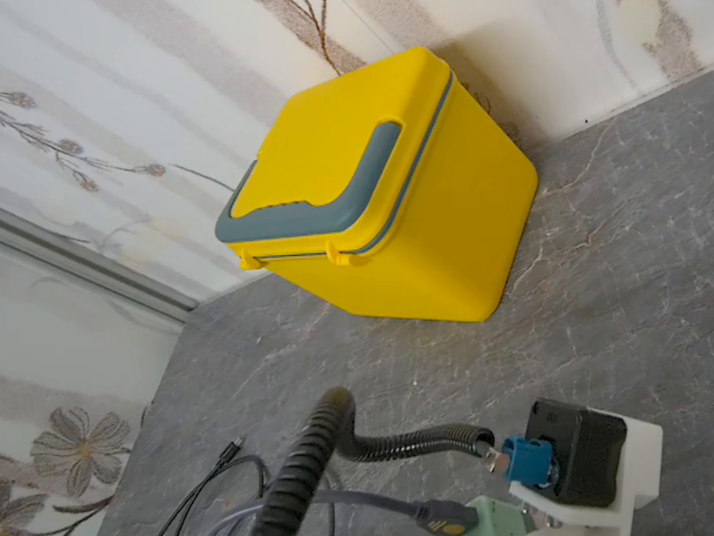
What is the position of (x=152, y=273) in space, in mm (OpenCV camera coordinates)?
(-266, 6, 973)

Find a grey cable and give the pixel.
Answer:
[355,499]

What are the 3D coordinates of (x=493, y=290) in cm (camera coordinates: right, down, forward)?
(11.2, 1.7, 46.8)

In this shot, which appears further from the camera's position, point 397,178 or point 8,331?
point 8,331

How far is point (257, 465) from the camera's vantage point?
0.651m

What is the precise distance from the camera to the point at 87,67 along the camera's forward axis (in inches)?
26.50

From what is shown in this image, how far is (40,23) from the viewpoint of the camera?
645 millimetres

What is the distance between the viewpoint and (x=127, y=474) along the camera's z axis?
0.877 meters

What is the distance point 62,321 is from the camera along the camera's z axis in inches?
37.72

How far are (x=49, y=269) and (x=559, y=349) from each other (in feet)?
2.532

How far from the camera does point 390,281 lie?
1.495ft

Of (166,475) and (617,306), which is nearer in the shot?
(617,306)

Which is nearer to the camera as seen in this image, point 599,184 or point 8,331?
point 599,184

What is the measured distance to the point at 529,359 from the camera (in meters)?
0.423

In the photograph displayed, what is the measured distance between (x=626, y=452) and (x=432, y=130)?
0.948 feet

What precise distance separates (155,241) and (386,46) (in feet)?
1.574

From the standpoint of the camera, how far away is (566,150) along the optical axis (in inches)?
19.63

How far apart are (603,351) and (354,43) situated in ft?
1.114
